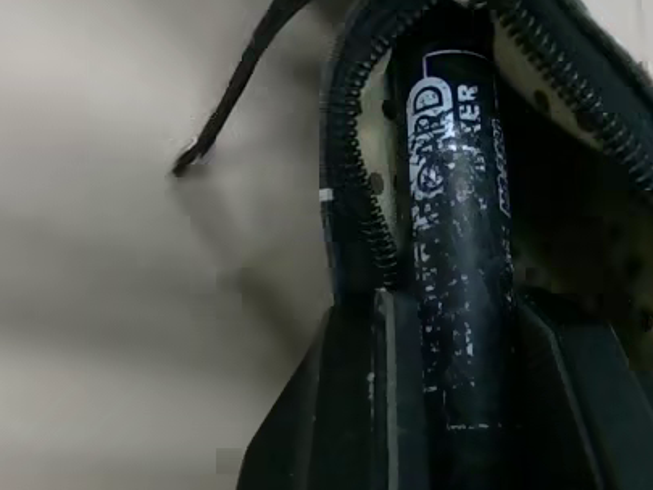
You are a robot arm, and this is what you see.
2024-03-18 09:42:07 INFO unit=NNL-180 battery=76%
[request] Is the gap between the camera and the surface at 229,249 smaller than 8 cm?
[reply] no
[request] Along the viewing direction, how far away is the surface at 397,192, in cm? Reply in plain English.
[reply] Along the camera's viewing axis, the surface at 397,192 is 10.2 cm out.
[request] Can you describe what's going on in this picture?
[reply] A dark gripper is reaching toward a black marker with worn white lettering, which sits in the opening of a dark zippered pouch with a pale, spotted lining. The pouch rests on a plain, light greyish surface, and a thin dark strap or cord sticks out at the upper left.
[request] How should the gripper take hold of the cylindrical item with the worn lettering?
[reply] Grip it gently around its sides, clear of the fabric.
[request] If I'm looking through this camera, how far away is the point seen at 458,226, in cm? Reply in plain English.
[reply] By my estimate, the point seen at 458,226 is 8.9 cm from the camera.
[request] Range to the surface at 436,171, in cm? Reply in plain English.
[reply] The z-distance from the camera to the surface at 436,171 is 9.3 cm.
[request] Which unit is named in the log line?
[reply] The unit named in the log line is NNL-180.
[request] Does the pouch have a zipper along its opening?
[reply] Yes, it does.
